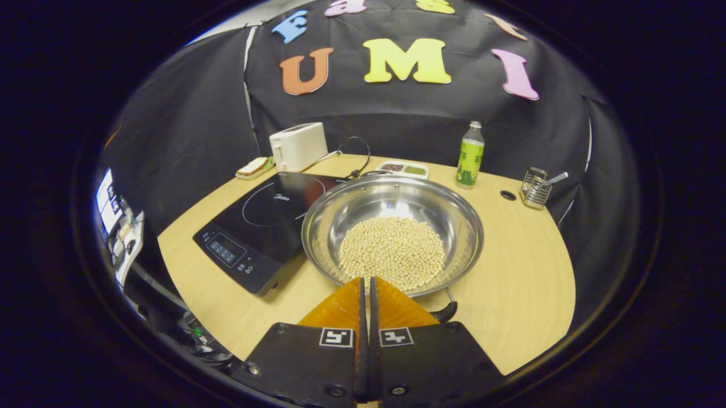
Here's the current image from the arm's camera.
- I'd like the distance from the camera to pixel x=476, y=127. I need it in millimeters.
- 364 millimeters, roughly.
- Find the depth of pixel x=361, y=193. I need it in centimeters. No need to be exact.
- Maybe 35 centimeters.
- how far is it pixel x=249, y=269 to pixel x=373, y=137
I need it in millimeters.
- Close to 740 millimeters.
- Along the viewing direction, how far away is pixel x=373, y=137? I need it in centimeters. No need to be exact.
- About 75 centimeters from the camera.
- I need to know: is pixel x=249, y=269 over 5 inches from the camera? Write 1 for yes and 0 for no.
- 1
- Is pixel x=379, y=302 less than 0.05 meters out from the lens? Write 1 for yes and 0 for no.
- 0
